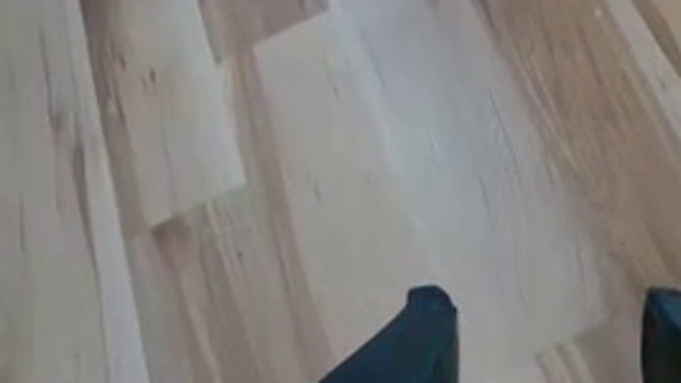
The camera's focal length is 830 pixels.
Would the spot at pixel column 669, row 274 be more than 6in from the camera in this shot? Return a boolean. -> true
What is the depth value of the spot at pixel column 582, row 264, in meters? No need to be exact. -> Estimated at 0.22m.
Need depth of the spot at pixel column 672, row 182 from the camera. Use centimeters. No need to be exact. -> It's 22cm away.
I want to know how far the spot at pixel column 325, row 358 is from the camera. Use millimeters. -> Depth: 234mm.
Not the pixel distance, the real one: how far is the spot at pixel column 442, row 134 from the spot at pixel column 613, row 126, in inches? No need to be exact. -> ~2in
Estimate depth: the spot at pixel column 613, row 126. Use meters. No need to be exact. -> It's roughly 0.23m from the lens.
